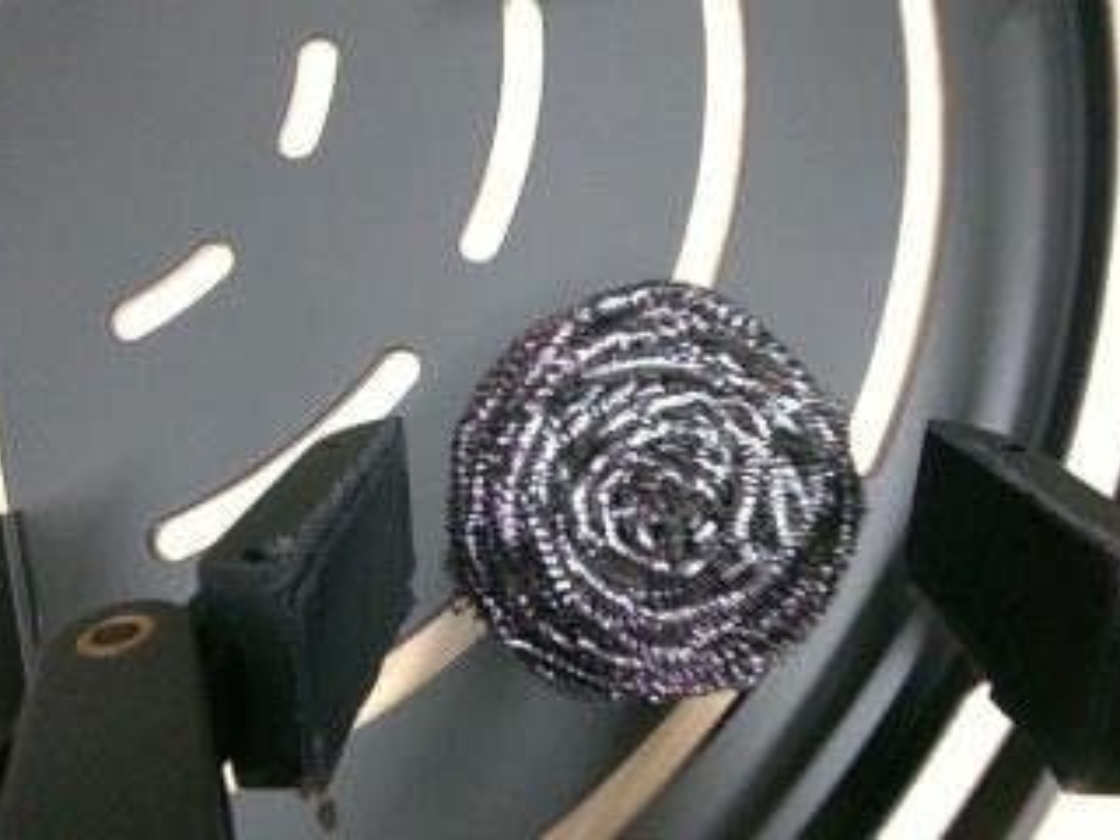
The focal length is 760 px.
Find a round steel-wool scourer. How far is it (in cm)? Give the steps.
Position in the image: (656, 488)
Edges: (504, 644), (794, 355)
Size in pixels = √((794 - 504)² + (644 - 355)²) = 409 px
Actual size ≈ 5.6 cm
Distance from the camera = focal length · actual size / size in pixels = 760 · 5.6 / 409 = 10.4 cm
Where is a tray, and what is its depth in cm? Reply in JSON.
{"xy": [169, 159], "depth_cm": 14.6}
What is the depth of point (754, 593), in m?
0.097
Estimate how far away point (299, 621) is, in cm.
6.8
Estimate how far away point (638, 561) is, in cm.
9.7
